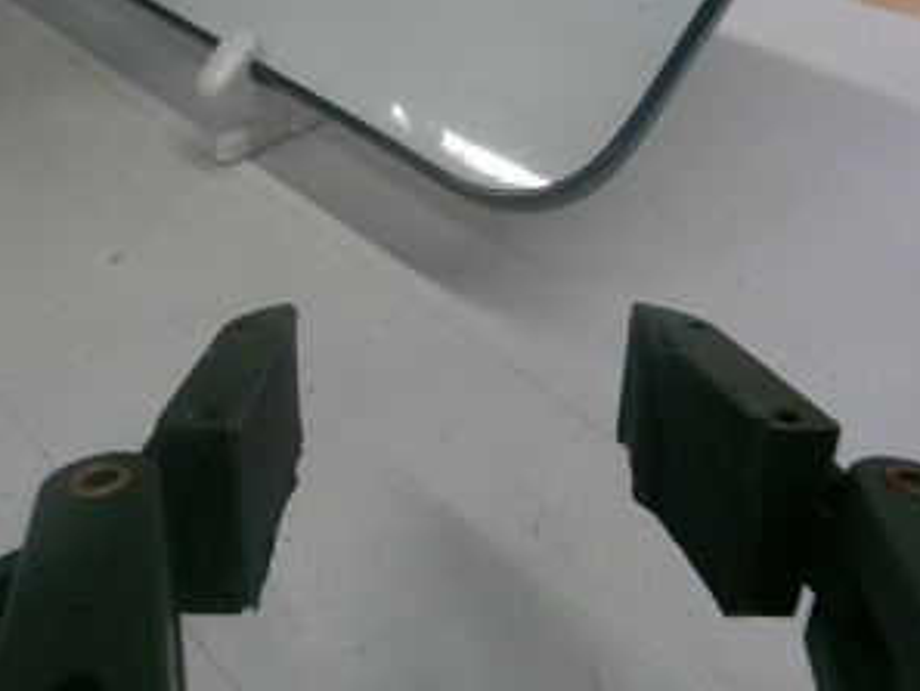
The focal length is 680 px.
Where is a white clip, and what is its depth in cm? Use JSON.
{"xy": [277, 116], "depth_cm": 22.1}
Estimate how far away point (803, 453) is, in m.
0.069
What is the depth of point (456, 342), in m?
0.177
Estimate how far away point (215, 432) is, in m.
0.070
